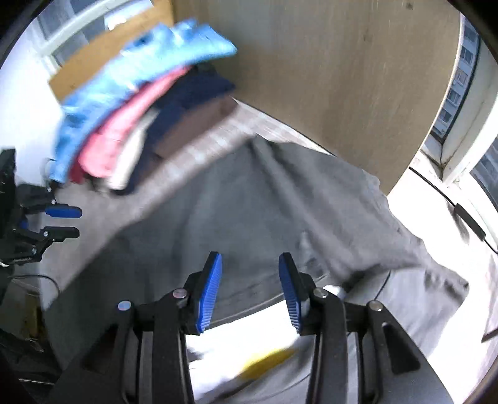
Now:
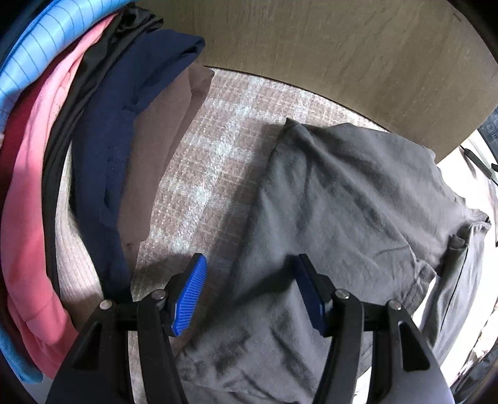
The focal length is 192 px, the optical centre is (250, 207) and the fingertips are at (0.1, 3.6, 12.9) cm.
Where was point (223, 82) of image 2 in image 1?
[241, 112]
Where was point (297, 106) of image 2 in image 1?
[273, 131]
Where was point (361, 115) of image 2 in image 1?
[315, 143]
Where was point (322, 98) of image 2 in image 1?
[294, 131]
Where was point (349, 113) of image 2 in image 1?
[306, 141]
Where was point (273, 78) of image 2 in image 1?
[270, 115]
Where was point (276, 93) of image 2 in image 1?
[267, 123]
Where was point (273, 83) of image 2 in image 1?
[269, 118]
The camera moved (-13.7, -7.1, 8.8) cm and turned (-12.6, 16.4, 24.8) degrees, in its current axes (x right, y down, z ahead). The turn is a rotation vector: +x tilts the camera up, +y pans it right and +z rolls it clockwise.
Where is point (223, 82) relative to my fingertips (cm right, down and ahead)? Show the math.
Match in image 1: (241, 112)
Lens distortion: noticeable, but triangulation still works here
With the camera's turn undone = (241, 112) rotated by (12.6, -16.4, -24.8) degrees = (118, 70)
Parallax in x = 118 − 223 = -105 px
Pixels from centre = 118 − 250 = -132 px
Depth = (focal length × move right − pixels from centre × move ahead) / parallax = (192 × (-13.7) − (-132) × 8.8) / (-105) = (-2630.4 − (-1161.6)) / (-105) = -1468.8 / (-105) = 14.0 cm
Right of the camera ≈ -2.4 cm
Down from the camera ≈ -10.9 cm
From the fingertips = (right, down, depth) − fingertips = (-2.4, -10.9, 14.0) − (0.1, 3.6, 12.9) = (-2.5, -14.5, 1.1) cm
Would closing now pinch that exact spot? no
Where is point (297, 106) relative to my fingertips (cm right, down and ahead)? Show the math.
Match in image 1: (273, 131)
Lens distortion: noticeable, but triangulation still works here
With the camera's turn undone = (273, 131) rotated by (12.6, -16.4, -24.8) degrees = (168, 83)
Parallax in x = 168 − 297 = -129 px
Pixels from centre = 168 − 250 = -82 px
Depth = (focal length × move right − pixels from centre × move ahead) / parallax = (192 × (-13.7) − (-82) × 8.8) / (-129) = (-2630.4 − (-721.6)) / (-129) = -1908.8 / (-129) = 14.8 cm
Right of the camera ≈ 4.1 cm
Down from the camera ≈ -8.9 cm
From the fingertips = (right, down, depth) − fingertips = (4.1, -8.9, 14.8) − (0.1, 3.6, 12.9) = (4.0, -12.5, 1.9) cm
Would closing now pinch that exact spot? no
